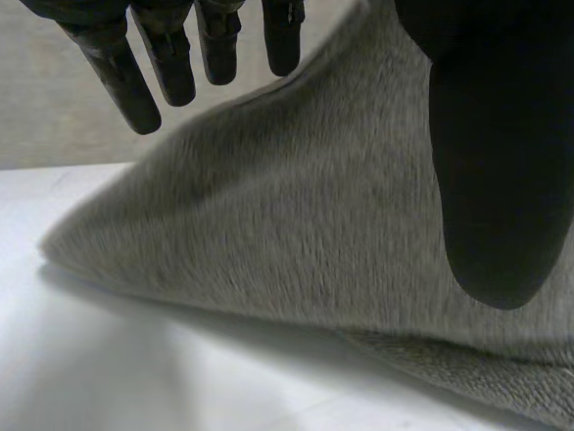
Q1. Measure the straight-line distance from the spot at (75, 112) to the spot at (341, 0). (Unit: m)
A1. ~0.483 meters

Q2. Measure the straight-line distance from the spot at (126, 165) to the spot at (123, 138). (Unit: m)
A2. ~0.041 meters

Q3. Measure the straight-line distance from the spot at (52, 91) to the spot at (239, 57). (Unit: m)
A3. ~0.285 meters

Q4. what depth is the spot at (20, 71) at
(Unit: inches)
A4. ~20.8 inches

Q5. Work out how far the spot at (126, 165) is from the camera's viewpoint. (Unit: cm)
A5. ~61.6 centimeters

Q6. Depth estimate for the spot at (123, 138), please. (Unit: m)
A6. ~0.612 meters

